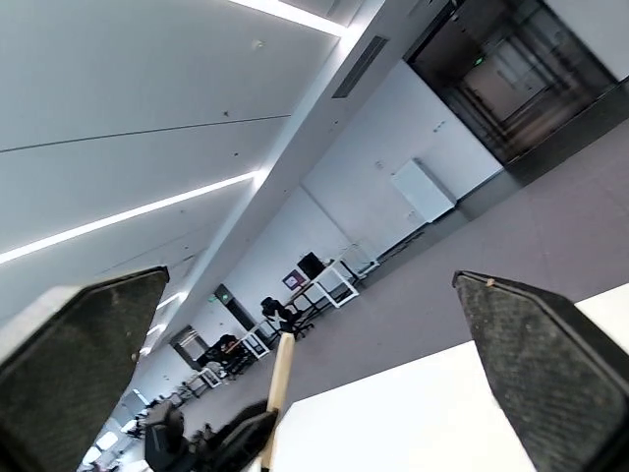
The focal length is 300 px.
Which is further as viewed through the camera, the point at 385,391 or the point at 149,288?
the point at 385,391

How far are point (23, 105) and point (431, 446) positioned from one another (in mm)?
2271

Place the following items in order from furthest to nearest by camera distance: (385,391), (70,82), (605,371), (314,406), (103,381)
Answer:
(70,82) → (314,406) → (385,391) → (103,381) → (605,371)

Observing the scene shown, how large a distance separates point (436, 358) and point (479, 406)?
161 millimetres

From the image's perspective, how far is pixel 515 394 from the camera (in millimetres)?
68

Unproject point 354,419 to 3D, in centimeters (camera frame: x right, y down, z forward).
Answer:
(8.0, 31.7, 57.5)

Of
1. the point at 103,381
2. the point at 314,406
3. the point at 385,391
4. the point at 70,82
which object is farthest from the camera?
the point at 70,82

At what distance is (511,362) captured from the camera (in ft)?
0.228

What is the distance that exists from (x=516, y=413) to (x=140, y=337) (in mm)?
95

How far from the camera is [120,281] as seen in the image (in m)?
0.073

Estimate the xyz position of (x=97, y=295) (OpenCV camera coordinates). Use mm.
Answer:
(-47, 9, 65)

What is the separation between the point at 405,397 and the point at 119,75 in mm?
2255

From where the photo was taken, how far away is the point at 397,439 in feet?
1.455

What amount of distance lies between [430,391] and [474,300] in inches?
18.44

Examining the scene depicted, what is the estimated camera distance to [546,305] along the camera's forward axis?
0.198 ft

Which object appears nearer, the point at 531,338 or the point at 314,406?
the point at 531,338

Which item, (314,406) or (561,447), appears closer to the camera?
(561,447)

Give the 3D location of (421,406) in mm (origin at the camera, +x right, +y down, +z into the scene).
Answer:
(169, 237, 466)

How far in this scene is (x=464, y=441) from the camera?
358 millimetres

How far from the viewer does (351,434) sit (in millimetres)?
542

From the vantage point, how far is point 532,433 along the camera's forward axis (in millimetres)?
63

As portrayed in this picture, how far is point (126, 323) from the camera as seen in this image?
0.075 meters

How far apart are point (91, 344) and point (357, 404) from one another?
0.631 m
